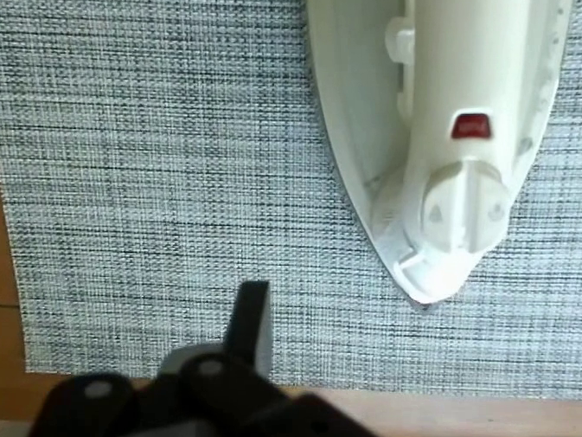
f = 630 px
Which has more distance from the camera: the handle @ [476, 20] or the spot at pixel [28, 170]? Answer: spot at pixel [28, 170]
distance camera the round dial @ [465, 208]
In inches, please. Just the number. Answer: 7
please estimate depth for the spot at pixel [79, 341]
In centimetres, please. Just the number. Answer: 38
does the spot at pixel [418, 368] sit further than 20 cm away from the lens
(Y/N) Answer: Y
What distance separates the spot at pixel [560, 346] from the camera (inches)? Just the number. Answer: 13
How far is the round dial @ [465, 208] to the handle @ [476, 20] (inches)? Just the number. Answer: 2
